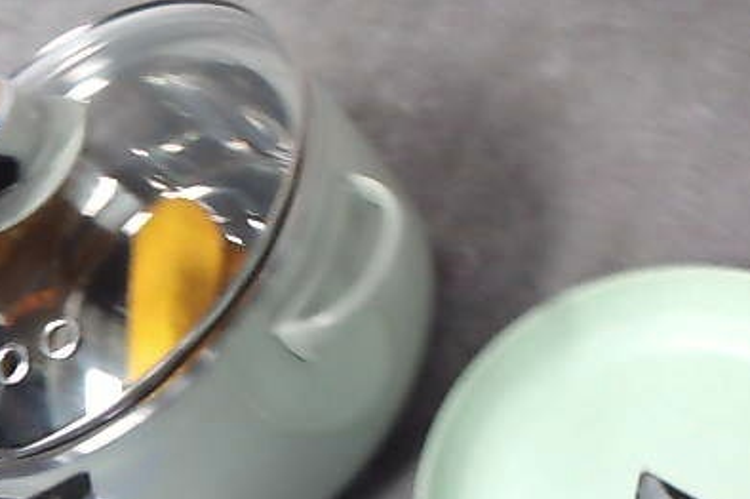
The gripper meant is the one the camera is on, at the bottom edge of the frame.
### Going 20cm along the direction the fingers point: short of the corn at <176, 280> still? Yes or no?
Yes

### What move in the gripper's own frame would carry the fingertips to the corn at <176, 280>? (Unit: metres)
0.091 to the left, 0.055 down, 0.276 forward

